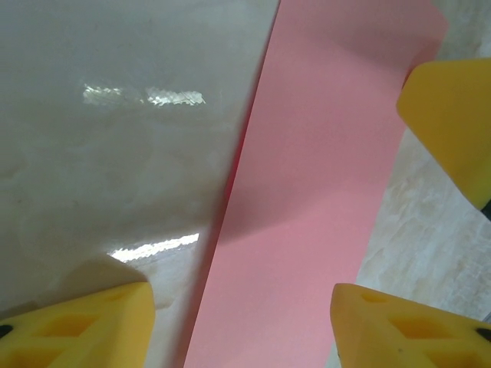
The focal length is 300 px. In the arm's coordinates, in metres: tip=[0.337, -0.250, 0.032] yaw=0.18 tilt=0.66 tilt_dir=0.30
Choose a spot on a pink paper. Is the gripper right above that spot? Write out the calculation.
Pink paper: pixel (324, 130)
Going straight down, the gripper lands at: (214, 270)
Offset right in the picture ≈ 0.051 m
Offset up in the picture ≈ 0.044 m
Picture right, in the arm's axes = (cos(yaw), sin(yaw)) = (cos(0.18), sin(0.18)) = (0.984, 0.179)
Picture up, in the arm's axes = (-sin(yaw), cos(yaw)) = (-0.179, 0.984)
Move = offset right * picture right + offset up * picture up = 0.051 * (0.984, 0.179) + 0.044 * (-0.179, 0.984) = (0.042, 0.052) m
Target = tip + move = (0.337, -0.250) + (0.042, 0.052) = (0.379, -0.198) m
Length of the move = sqrt(0.042^2 + 0.052^2) = 0.067 m
Lined up (within 0.02 m)? 0.067 >= 0.02, so no
